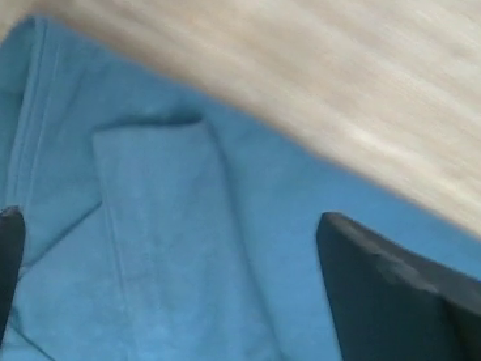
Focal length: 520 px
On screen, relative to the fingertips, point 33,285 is lower.
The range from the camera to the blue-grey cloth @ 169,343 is 258 millimeters.
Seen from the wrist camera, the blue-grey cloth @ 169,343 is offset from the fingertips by 5 millimeters to the left.
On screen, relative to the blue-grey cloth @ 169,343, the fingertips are higher.
